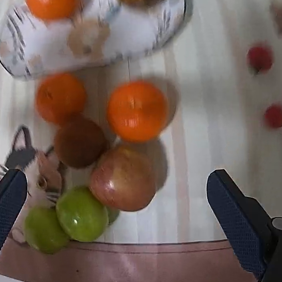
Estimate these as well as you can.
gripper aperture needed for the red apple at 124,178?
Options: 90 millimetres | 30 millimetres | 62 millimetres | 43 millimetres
62 millimetres
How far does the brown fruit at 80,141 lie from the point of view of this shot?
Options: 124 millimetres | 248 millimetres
248 millimetres
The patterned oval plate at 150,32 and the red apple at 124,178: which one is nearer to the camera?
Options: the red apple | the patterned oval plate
the red apple
